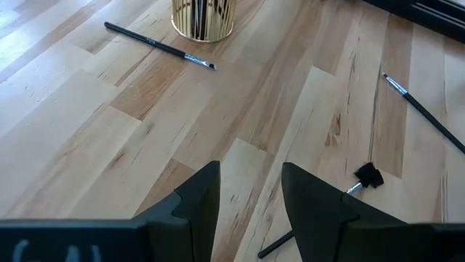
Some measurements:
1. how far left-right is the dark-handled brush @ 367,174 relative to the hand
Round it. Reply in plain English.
Should be 13 cm right.
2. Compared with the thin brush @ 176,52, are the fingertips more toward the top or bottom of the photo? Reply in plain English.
The fingertips are closer to the bottom edge than the thin brush @ 176,52.
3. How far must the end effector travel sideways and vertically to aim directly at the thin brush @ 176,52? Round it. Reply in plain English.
8 cm left and 5 cm up, roughly.
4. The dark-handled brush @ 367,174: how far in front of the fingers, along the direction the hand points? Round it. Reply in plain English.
12 cm forward.
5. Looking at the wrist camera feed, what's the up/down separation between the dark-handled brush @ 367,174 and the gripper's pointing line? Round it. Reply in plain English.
The dark-handled brush @ 367,174 is 7 cm down.
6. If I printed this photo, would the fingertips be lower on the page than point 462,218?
No.
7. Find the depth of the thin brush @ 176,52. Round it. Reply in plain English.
That's 27 cm.
